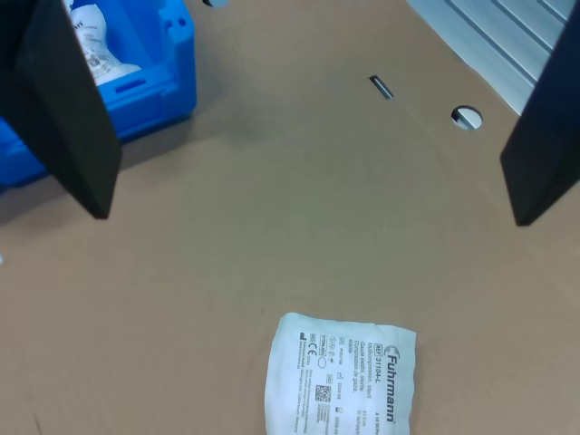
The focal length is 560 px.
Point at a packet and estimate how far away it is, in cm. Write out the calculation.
Position in the image: (343, 377)
Endpoints: (267, 373), (413, 378)
Size in pixels = sqrt((413 - 267)**2 + (378 - 373)**2) = 146 px
Actual size ~ 8.4 cm
Distance from the camera = focal length * actual size / size in pixels = 560 * 8.4 / 146 = 32.2 cm
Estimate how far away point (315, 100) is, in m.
0.46
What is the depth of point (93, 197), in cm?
10.7
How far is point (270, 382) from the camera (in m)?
0.31
